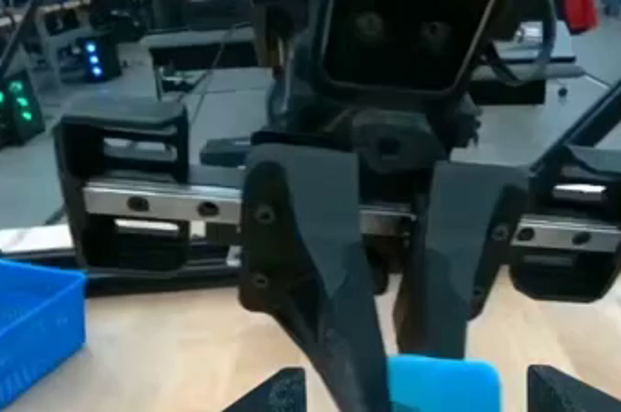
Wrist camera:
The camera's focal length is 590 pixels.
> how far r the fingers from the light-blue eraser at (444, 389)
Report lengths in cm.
Approximately 1.4 cm
